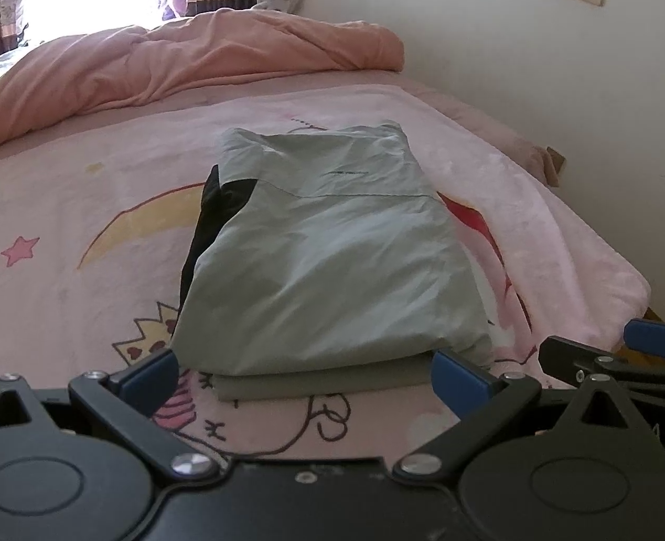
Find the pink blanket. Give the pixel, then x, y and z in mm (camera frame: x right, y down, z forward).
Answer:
(37, 240), at (-334, -32, 351)

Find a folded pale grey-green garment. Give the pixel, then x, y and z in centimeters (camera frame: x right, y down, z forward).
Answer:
[331,250], at (-0.1, -1.8, 35.2)

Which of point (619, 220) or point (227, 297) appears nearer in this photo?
point (227, 297)

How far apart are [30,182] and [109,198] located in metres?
0.164

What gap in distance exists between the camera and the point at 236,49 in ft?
2.907

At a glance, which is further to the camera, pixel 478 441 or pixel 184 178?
pixel 184 178

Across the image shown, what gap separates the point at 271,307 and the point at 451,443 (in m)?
0.253

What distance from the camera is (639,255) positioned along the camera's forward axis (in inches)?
40.45

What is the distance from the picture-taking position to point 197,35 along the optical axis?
0.892 metres

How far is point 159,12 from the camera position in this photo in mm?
2333

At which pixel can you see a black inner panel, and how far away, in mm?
[215,214], 361 mm

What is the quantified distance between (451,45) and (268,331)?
162.3 cm

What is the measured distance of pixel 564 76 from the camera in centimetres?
107.6

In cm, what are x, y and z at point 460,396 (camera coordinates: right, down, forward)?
(4.1, 4.0, 11.6)

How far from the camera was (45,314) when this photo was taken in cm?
28.4

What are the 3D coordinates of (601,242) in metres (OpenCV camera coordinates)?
(0.440, -0.040, 0.525)

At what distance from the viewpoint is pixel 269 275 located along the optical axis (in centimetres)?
32.5

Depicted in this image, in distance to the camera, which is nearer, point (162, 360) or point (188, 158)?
point (162, 360)

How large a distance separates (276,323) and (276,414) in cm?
7.2

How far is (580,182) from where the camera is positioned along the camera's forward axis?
1.170 metres
